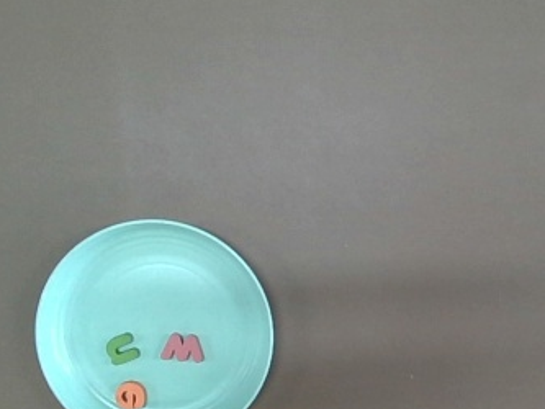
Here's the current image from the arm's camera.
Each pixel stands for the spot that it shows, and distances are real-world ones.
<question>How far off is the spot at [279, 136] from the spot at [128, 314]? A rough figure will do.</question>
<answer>Roughly 20 cm</answer>
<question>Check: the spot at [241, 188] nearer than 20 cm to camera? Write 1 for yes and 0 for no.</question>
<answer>0</answer>
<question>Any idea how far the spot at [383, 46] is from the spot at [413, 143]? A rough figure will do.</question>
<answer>Roughly 8 cm</answer>
